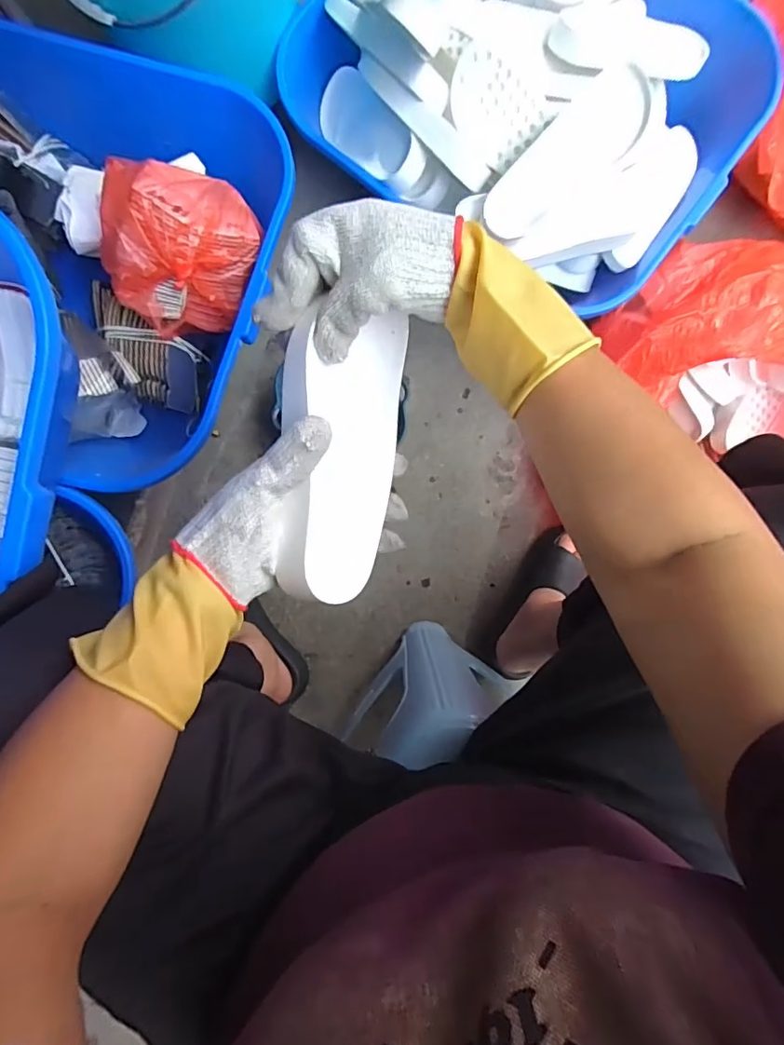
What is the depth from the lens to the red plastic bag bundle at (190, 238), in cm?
62.6
